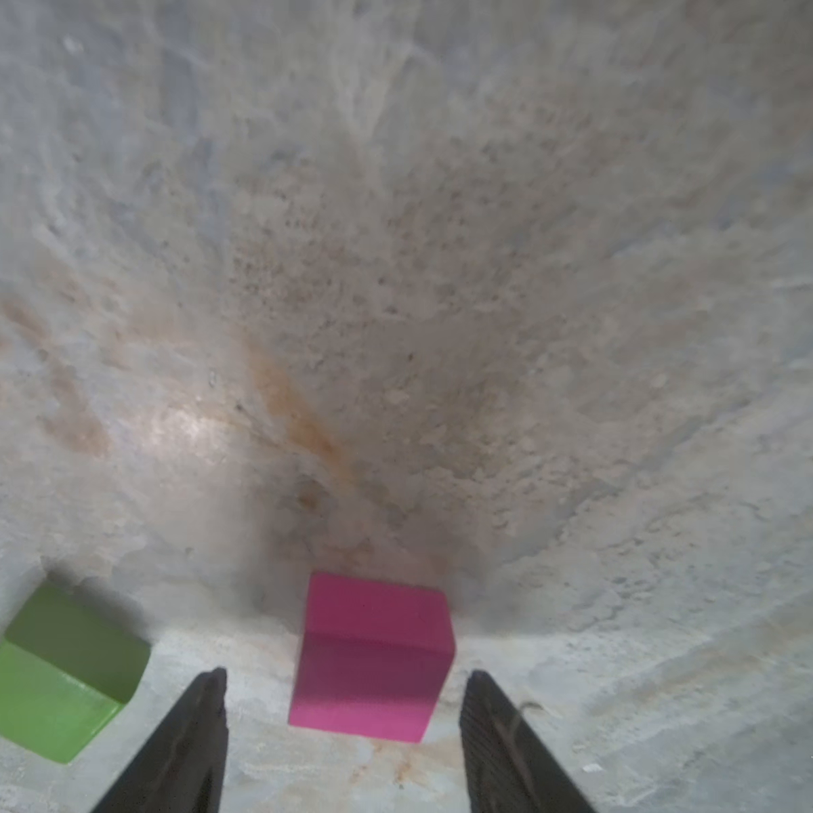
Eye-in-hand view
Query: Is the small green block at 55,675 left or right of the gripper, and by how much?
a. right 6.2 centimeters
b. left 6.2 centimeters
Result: b. left 6.2 centimeters
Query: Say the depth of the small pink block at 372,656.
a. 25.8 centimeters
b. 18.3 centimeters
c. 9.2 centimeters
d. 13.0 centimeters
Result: c. 9.2 centimeters
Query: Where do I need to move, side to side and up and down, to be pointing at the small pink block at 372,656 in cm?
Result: Right 0.5 centimeters and up 0.8 centimeters
